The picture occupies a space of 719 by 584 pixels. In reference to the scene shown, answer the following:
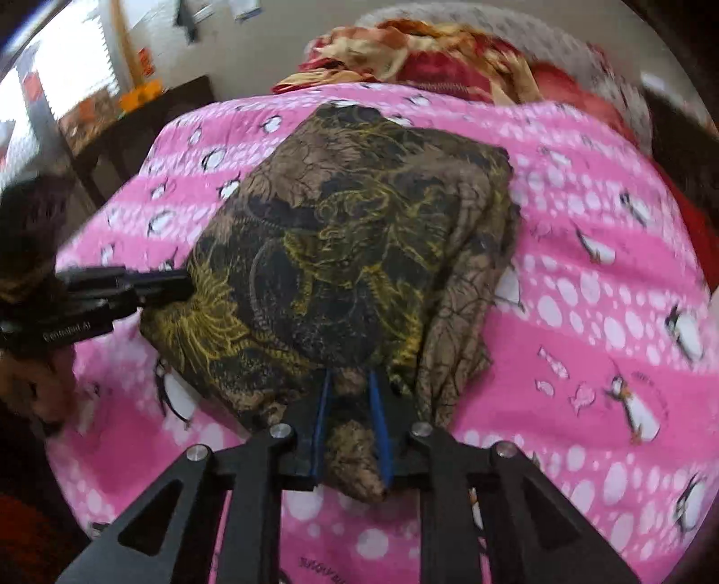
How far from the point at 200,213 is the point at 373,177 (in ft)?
0.70

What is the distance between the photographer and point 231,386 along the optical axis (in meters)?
0.13

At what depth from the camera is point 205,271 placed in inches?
6.57

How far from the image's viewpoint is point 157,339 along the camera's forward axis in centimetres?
15.4

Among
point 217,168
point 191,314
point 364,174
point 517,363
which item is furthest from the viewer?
point 217,168

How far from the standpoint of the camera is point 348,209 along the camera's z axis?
171mm

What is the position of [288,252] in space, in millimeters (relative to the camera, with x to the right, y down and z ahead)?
(-35, -32, 157)

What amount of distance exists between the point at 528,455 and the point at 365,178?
204 millimetres

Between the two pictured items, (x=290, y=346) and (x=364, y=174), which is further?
(x=364, y=174)

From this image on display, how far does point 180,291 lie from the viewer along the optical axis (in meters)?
0.17

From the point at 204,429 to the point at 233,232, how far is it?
130mm

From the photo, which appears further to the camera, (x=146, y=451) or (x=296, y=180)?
(x=296, y=180)

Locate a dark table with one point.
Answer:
(134,121)

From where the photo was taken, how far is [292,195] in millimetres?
186

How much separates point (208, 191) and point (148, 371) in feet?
0.84

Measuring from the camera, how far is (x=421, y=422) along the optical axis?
0.08 m

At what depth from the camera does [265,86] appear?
3.860 feet

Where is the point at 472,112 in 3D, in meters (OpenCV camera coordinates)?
(0.188, -0.294, 0.308)
